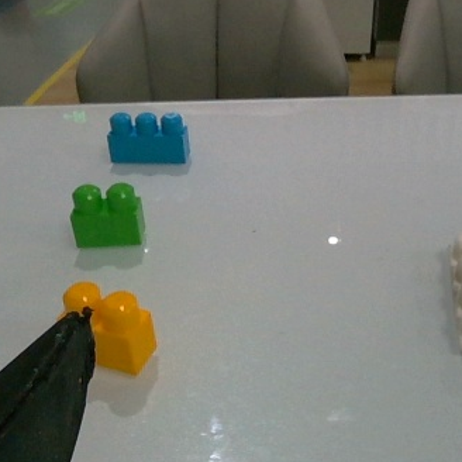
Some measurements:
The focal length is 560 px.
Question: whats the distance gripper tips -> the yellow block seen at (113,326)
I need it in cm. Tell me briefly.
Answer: 32.5 cm, roughly.

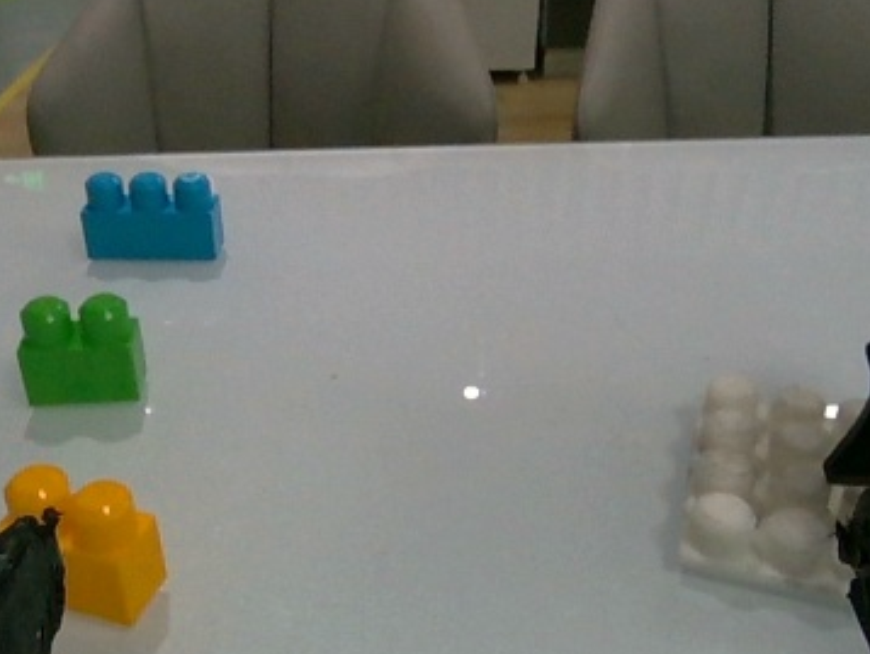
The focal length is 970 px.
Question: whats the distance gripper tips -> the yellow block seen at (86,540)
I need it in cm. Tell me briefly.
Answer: 32.8 cm, roughly.

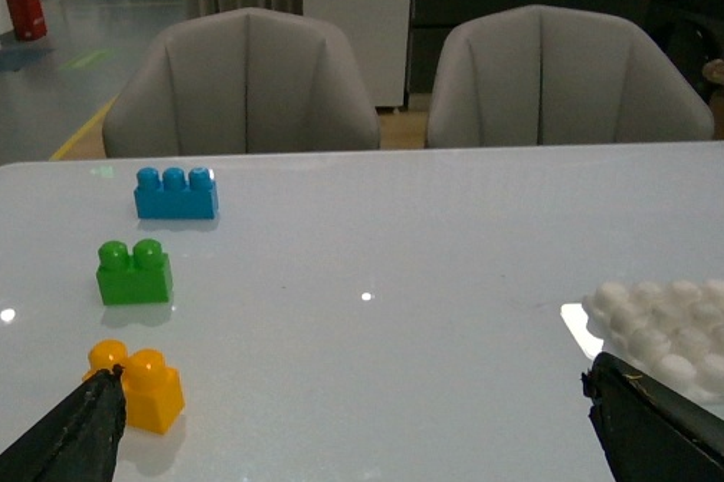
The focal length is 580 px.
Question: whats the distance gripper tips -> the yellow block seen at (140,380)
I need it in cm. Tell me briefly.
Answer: 32.6 cm, roughly.

